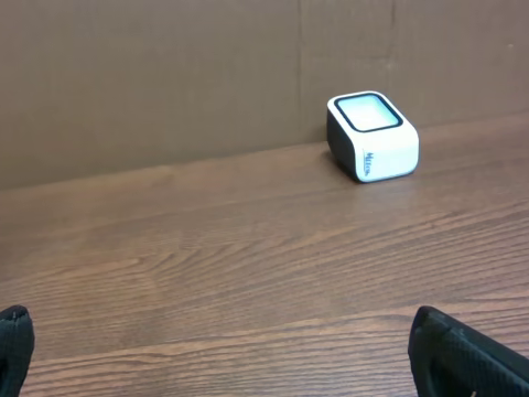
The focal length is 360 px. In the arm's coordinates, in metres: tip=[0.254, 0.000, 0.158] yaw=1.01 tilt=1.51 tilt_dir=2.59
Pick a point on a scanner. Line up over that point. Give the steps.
Scanner: pixel (371, 137)
Spot straight below the gripper: below the image
Offset right in the image ≈ 0.193 m
Offset up in the image ≈ 0.380 m
Image right, in the arm's axes = (cos(yaw), sin(yaw)) = (cos(1.01), sin(1.01)) = (0.532, 0.847)
Image up, in the arm's axes = (-sin(yaw), cos(yaw)) = (-0.847, 0.532)
Move = offset right * image right + offset up * image up = 0.193 * (0.532, 0.847) + 0.380 * (-0.847, 0.532) = (-0.219, 0.366) m
Goal = tip + move = (0.254, 0.000) + (-0.219, 0.366) = (0.035, 0.366) m
Length of the move = sqrt((-0.219)^2 + 0.366^2) = 0.427 m
Already lined up (within 0.02 m)? 0.427 >= 0.02, so no
